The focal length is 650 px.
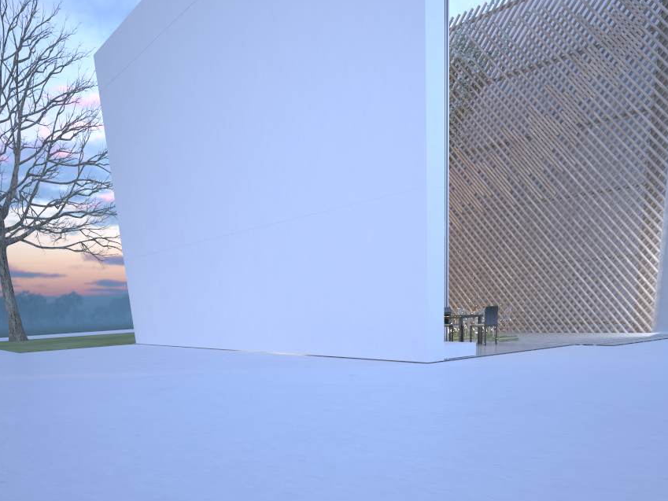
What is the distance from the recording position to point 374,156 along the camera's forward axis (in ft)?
20.9

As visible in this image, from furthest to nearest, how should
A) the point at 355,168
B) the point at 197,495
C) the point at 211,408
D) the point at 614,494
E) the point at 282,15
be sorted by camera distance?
the point at 282,15 > the point at 355,168 > the point at 211,408 > the point at 197,495 > the point at 614,494

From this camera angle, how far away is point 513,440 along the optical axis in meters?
2.47

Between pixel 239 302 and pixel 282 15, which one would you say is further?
pixel 239 302

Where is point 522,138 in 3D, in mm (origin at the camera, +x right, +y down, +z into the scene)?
(2486, -1356, 9778)

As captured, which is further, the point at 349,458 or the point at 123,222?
the point at 123,222

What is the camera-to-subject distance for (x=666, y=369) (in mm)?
4483

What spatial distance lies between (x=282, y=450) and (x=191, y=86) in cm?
745

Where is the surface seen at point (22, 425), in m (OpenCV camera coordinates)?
(-1.69, 0.88, 3.46)

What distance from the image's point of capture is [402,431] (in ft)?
9.05

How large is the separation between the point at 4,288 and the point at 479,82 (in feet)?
38.8

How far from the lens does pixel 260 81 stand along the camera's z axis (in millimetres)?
7940

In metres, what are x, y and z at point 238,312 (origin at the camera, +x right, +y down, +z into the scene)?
(-1.21, 0.74, 8.60)

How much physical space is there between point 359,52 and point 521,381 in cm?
342

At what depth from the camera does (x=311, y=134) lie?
7176 millimetres

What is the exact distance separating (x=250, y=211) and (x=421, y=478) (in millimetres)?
6475

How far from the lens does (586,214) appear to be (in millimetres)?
8957

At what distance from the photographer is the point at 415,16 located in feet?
19.6

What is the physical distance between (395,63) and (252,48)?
237 cm

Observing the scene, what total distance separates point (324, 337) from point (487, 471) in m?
5.05

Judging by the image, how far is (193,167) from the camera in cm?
943

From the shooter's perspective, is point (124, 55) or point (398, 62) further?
point (124, 55)

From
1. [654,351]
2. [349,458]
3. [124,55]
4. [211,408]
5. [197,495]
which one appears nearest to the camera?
[197,495]
